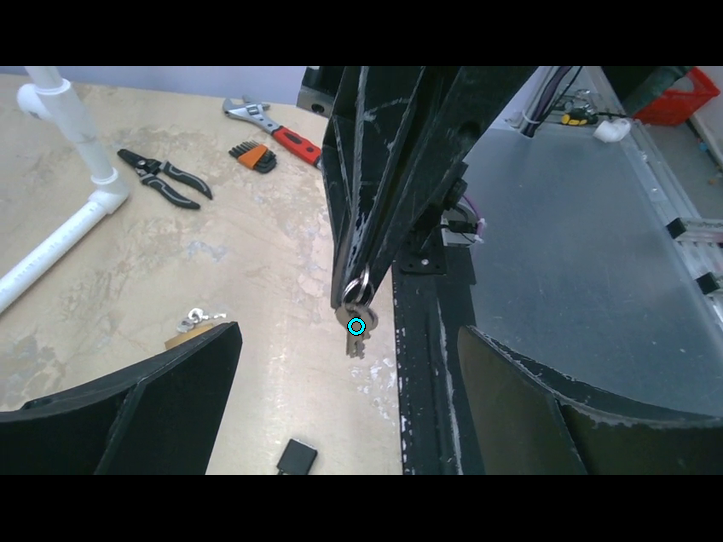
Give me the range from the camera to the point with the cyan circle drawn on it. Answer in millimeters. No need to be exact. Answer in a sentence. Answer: The point with the cyan circle drawn on it sits about 140 millimeters away.
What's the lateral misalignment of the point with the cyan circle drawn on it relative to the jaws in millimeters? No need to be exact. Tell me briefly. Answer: Approximately 4 millimeters to the right.
